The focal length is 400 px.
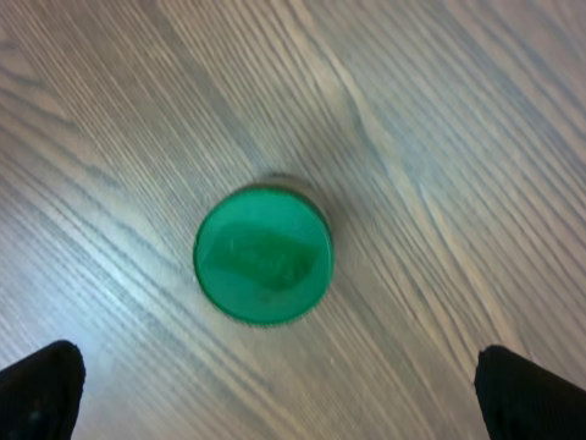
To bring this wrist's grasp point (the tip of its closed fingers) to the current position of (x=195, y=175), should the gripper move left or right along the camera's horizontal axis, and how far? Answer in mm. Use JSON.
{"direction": "left", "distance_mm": 63}

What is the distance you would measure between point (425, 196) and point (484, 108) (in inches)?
2.53

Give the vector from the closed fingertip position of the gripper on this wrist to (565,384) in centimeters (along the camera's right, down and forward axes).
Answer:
(5.0, -0.5, -2.4)

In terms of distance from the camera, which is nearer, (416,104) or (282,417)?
(416,104)

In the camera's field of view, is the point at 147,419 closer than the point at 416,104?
No

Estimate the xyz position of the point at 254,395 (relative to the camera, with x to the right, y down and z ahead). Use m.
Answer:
(-0.028, 0.128, 0.288)

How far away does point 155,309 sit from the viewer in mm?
281

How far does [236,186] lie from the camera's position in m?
0.26

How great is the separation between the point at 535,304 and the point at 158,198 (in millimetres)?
263

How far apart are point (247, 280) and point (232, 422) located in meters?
0.17

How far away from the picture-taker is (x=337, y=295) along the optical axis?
271 mm

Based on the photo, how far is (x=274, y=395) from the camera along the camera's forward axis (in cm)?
28.7

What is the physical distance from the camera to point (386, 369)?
0.913ft

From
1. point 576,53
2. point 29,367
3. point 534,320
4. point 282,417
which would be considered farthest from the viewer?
point 282,417

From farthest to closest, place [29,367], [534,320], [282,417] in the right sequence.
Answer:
1. [282,417]
2. [534,320]
3. [29,367]

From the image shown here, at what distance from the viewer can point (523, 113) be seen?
0.24m

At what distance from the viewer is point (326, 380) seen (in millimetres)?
282

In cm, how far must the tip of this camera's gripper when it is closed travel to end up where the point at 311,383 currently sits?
20.6

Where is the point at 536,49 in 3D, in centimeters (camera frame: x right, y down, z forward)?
(14.7, -10.3, 23.9)

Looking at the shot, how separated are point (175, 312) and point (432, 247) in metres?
0.18

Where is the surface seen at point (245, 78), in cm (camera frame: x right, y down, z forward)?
(-3.0, -8.9, 25.0)

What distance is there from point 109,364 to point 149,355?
1.29 inches

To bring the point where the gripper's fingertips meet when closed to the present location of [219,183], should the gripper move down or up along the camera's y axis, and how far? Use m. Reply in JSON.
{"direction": "up", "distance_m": 0.058}

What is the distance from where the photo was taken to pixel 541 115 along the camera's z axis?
0.24 m

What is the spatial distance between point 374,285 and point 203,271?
0.13m

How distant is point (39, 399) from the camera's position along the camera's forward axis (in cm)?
7.8
